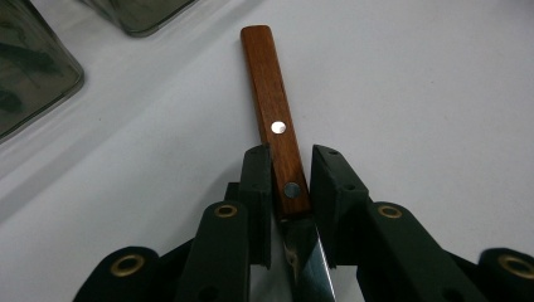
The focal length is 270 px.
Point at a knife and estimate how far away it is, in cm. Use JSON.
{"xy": [305, 254], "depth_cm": 8.2}
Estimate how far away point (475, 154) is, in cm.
12.0
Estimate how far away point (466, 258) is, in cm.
10.1
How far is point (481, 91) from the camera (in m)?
0.136
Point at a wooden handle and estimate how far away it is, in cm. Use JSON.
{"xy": [275, 123], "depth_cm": 9.9}
